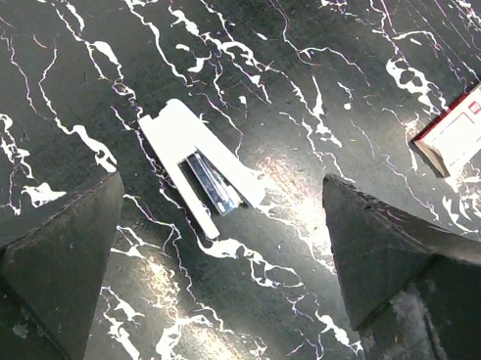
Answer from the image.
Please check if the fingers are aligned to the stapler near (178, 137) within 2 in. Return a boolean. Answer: False
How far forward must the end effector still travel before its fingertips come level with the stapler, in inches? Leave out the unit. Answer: 4
